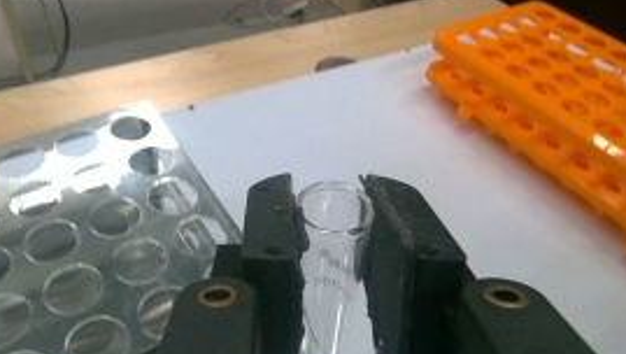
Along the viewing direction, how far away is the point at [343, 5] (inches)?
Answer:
~79.9 in
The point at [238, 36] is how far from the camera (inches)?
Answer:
~71.3 in
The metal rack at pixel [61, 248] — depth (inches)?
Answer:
~6.7 in
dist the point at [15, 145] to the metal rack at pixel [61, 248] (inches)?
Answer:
~2.5 in
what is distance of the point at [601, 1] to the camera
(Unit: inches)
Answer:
~44.7 in
